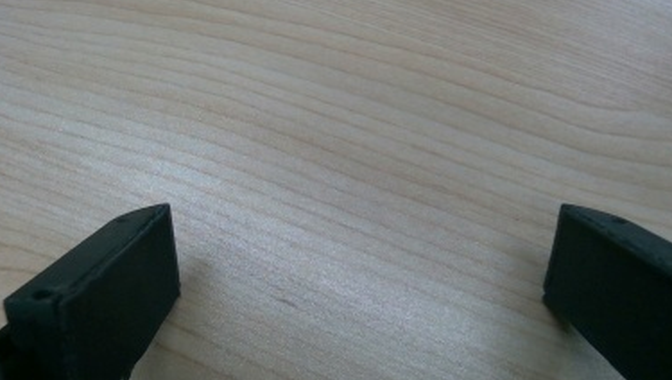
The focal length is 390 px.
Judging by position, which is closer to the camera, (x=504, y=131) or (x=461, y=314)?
(x=461, y=314)

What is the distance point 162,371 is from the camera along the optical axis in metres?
0.088

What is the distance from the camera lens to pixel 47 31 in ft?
0.448

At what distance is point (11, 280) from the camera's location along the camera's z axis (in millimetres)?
96

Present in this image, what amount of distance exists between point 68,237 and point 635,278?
12.7 cm

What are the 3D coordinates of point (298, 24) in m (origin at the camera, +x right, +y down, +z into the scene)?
(-0.014, -0.060, 0.140)

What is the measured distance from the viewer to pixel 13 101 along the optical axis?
12.2 cm

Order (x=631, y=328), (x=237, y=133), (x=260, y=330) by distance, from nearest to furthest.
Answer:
(x=631, y=328) < (x=260, y=330) < (x=237, y=133)

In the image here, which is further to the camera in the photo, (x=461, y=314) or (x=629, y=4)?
(x=629, y=4)

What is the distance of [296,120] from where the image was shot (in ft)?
0.396

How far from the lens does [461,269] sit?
0.101 m

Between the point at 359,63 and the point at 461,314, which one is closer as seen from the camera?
the point at 461,314

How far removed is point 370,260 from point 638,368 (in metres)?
0.056

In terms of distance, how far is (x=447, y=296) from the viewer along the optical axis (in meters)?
0.097

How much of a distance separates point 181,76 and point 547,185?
0.389ft

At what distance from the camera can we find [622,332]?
0.068m

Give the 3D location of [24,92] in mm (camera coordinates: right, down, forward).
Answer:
(-102, -32, 124)

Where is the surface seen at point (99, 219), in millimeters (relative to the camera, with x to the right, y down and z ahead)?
(-65, 8, 105)

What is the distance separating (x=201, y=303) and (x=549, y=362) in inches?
3.31

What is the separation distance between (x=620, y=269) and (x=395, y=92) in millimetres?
80

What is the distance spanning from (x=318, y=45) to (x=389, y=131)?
0.140 ft

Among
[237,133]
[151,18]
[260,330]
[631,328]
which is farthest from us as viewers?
[151,18]

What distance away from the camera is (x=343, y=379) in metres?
0.089
